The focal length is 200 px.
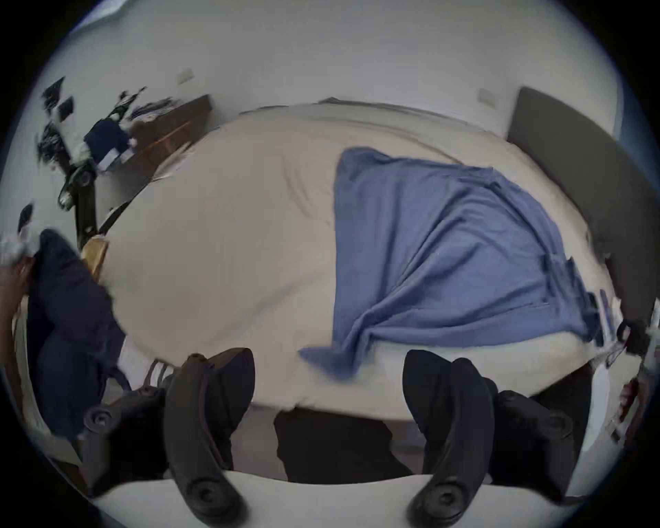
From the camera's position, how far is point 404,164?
1.432ft

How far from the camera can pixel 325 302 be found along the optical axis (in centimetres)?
23.2

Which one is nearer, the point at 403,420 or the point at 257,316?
the point at 403,420

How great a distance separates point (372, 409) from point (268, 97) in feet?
5.35

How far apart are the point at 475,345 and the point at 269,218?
1.223ft

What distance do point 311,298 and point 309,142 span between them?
0.52m

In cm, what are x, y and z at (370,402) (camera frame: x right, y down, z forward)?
(4.0, 13.9, 16.3)

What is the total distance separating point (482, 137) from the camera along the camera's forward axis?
69.9 cm

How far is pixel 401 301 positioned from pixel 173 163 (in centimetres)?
96.1

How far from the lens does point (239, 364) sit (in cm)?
8.1

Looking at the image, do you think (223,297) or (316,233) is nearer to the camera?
(223,297)

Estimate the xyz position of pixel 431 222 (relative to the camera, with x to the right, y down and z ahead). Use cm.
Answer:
(17.7, -7.3, 30.8)

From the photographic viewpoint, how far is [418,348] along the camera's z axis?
194 millimetres

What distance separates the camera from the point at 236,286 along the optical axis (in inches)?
9.85

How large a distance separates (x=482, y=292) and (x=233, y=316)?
341mm

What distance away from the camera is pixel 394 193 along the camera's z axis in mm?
362

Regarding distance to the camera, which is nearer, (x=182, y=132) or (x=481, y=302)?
(x=481, y=302)

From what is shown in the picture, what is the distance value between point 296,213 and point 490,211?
0.42 metres

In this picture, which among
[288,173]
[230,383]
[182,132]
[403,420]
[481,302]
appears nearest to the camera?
[230,383]

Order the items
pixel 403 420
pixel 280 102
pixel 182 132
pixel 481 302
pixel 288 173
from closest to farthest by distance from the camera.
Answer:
pixel 403 420
pixel 481 302
pixel 288 173
pixel 182 132
pixel 280 102

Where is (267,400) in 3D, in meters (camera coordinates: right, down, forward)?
(-0.066, 0.142, 0.166)

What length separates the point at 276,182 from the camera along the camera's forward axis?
401mm

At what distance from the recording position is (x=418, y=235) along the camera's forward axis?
294mm
